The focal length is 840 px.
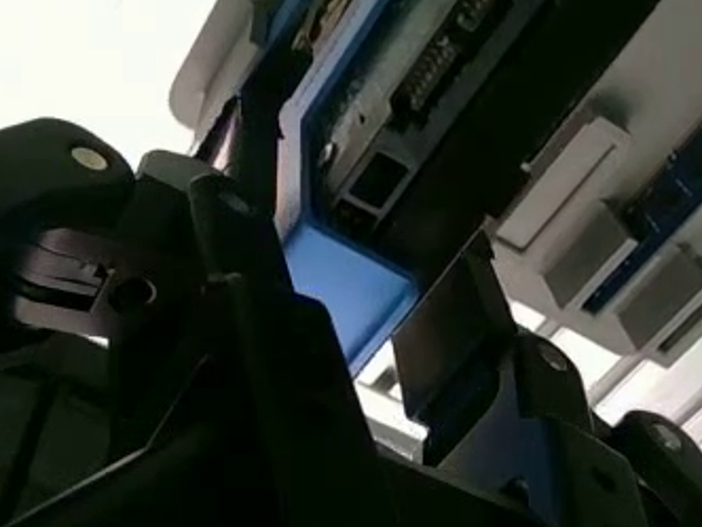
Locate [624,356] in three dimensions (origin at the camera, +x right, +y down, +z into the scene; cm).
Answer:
(11.1, 3.8, 35.0)

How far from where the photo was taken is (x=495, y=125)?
11.9cm

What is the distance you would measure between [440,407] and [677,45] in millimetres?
193

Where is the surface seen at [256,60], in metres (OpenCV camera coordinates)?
(-0.025, -0.053, 0.218)

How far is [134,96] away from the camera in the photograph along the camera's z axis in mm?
276

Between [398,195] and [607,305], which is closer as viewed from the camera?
[398,195]

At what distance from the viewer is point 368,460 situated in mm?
79

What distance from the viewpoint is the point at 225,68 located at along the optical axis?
0.254 metres

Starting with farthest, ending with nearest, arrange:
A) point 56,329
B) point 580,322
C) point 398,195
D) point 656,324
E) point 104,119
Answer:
point 580,322
point 656,324
point 104,119
point 398,195
point 56,329

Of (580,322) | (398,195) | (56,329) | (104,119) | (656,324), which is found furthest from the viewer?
(580,322)

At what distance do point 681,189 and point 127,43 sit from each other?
18.6 centimetres

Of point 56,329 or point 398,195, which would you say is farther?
point 398,195

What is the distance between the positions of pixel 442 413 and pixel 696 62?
0.650ft

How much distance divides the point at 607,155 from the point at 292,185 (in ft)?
0.593

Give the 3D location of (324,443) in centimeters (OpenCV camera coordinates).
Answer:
(-0.3, 1.6, 7.7)

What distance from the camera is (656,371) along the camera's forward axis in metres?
0.354

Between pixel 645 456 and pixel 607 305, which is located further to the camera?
pixel 607 305

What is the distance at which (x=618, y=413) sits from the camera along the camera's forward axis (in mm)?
365

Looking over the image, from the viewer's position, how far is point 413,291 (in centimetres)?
12.5

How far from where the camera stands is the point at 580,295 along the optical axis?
29.3cm

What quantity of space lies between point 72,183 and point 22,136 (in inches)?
0.40

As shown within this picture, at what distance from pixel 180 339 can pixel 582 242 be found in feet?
0.719

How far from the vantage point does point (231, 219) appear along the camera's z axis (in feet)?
0.359
